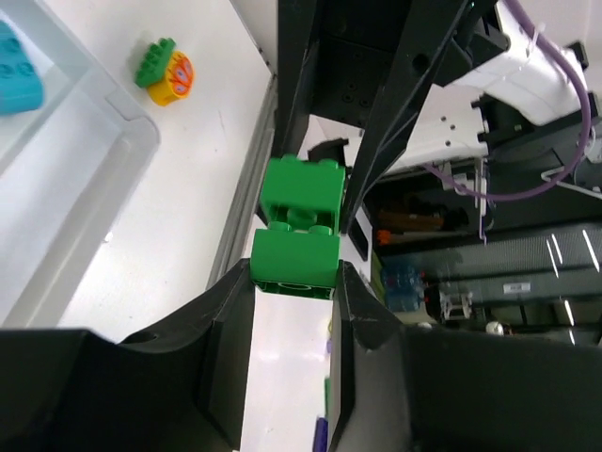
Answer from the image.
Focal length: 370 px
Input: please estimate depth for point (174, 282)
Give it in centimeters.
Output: Approximately 41.1 cm
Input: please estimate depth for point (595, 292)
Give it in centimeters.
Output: Approximately 412.1 cm
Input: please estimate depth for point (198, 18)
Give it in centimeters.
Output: Approximately 53.0 cm
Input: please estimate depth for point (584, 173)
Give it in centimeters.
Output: Approximately 71.3 cm
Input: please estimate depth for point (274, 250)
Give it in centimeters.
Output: Approximately 13.5 cm
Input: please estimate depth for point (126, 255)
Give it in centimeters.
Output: Approximately 35.9 cm
